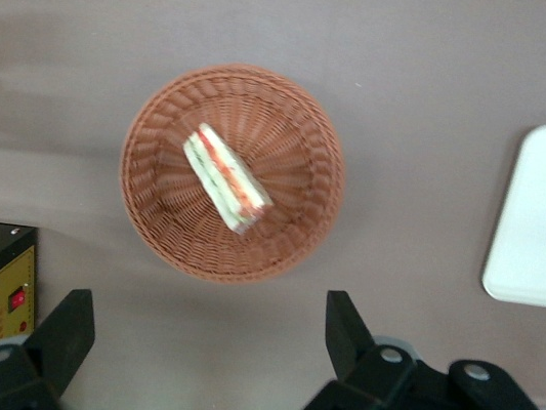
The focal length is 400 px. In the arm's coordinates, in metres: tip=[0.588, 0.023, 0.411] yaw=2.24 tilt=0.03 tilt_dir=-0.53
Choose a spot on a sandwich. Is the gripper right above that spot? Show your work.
Sandwich: at (226, 179)
Spot straight below the gripper: (238, 165)
Error right in the picture ~ -0.014 m
Error up in the picture ~ -0.016 m
Picture right, in the arm's axes = (cos(yaw), sin(yaw)) = (cos(2.24), sin(2.24)) = (-0.620, 0.784)
Picture up, in the arm's axes = (-sin(yaw), cos(yaw)) = (-0.784, -0.620)
Move = error right * picture right + error up * picture up = -0.014 * (-0.620, 0.784) + (-0.016) * (-0.784, -0.620) = (0.021, -0.001) m
Goal = tip + move = (0.588, 0.023) + (0.021, -0.001) = (0.609, 0.022) m
Distance to move = sqrt(0.021**2 + (-0.001)**2) = 0.021 m
Lined up (within 0.02 m)? 0.021 >= 0.02, so no
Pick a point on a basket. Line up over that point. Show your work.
Basket: at (159, 227)
Spot straight below the gripper: (238, 165)
Error right in the picture ~ -0.114 m
Error up in the picture ~ -0.096 m
Picture right, in the arm's axes = (cos(yaw), sin(yaw)) = (cos(2.24), sin(2.24)) = (-0.620, 0.784)
Picture up, in the arm's axes = (-sin(yaw), cos(yaw)) = (-0.784, -0.620)
Move = error right * picture right + error up * picture up = -0.114 * (-0.620, 0.784) + (-0.096) * (-0.784, -0.620) = (0.146, -0.030) m
Goal = tip + move = (0.588, 0.023) + (0.146, -0.030) = (0.734, -0.007) m
Distance to move = sqrt(0.146**2 + (-0.030)**2) = 0.149 m
Lined up before the move (within 0.02 m)? 0.149 >= 0.02, so no
